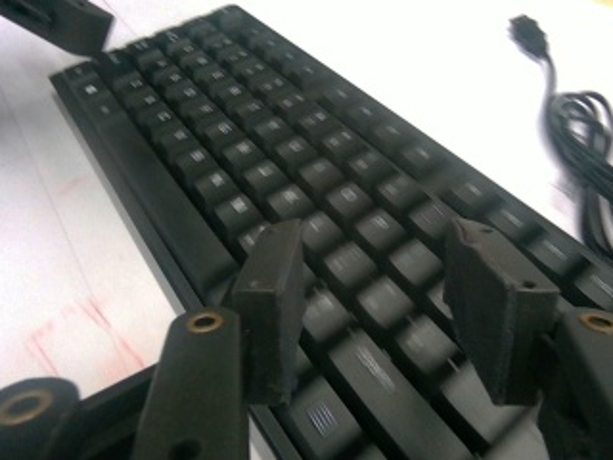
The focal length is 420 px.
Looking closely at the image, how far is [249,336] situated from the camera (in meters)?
0.075

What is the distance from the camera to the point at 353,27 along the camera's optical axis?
29.2 cm

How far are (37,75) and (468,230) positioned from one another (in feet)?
0.973

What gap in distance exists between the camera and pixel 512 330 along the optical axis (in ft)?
0.231

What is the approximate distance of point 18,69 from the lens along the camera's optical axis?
11.18 inches

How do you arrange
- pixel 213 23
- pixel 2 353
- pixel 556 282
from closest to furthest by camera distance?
pixel 556 282 → pixel 2 353 → pixel 213 23

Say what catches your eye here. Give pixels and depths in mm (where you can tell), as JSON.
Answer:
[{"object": "cable", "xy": [604, 192]}, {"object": "keyboard", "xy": [249, 144], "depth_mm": 192}]

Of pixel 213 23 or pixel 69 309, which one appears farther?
pixel 213 23

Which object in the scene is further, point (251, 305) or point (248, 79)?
point (248, 79)

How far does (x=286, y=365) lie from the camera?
0.080m

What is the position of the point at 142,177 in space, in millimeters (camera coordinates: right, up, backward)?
(-71, 23, -188)

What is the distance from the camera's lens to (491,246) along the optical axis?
0.085 m

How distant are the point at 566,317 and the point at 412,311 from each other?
71 millimetres

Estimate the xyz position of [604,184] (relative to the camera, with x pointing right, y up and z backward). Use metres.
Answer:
(0.131, 0.020, -0.172)

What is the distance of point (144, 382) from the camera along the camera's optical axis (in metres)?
0.069

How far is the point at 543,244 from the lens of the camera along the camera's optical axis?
5.73 inches

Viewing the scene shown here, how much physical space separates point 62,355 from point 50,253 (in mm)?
51

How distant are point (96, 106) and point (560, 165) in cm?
23.9
